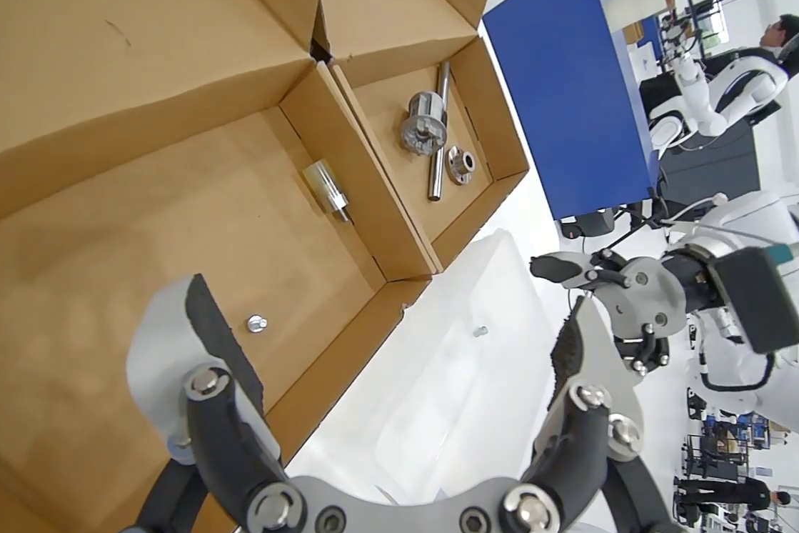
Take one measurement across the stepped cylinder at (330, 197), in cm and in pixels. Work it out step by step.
True size: about 5.7 cm
Edges: (312, 164), (343, 220)
Size in pixels = sqrt((343 - 312)^2 + (220 - 164)^2) = 64 px
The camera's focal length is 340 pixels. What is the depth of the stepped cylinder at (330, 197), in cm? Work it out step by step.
Depth = focal length * true size / size in pixels = 340 * 5.7 / 64 = 30.3 cm
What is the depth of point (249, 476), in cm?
6.7
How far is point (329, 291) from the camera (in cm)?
32.3
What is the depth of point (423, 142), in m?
0.418
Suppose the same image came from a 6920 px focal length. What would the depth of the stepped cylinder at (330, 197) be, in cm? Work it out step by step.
Depth = focal length * true size / size in pixels = 6920 * 5.7 / 64 = 616.3 cm
